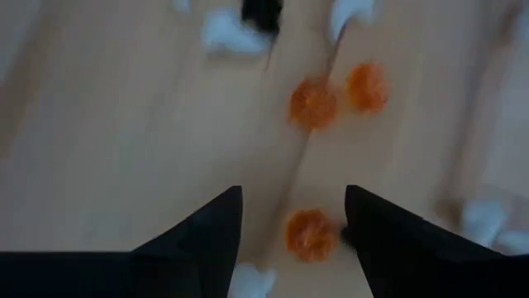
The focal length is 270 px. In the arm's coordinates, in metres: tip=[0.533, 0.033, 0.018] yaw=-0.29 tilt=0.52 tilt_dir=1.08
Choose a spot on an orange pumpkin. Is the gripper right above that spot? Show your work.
Orange pumpkin: pixel (311, 239)
Going straight down, the gripper lands at: (284, 195)
Gap right in the image ≈ 0.012 m
Gap up in the image ≈ -0.020 m
Image right, in the arm's axes = (cos(yaw), sin(yaw)) = (cos(-0.29), sin(-0.29)) = (0.958, -0.286)
Image up, in the arm's axes = (-sin(yaw), cos(yaw)) = (0.286, 0.958)
Move = gap right × image right + gap up × image up = 0.012 × (0.958, -0.286) + (-0.020) × (0.286, 0.958) = (0.006, -0.023) m
Goal = tip + move = (0.533, 0.033) + (0.006, -0.023) = (0.539, 0.010) m
Distance to move = √(0.006² + (-0.023)²) = 0.024 m
Lined up (within 0.02 m)? 0.024 ≥ 0.02, so no
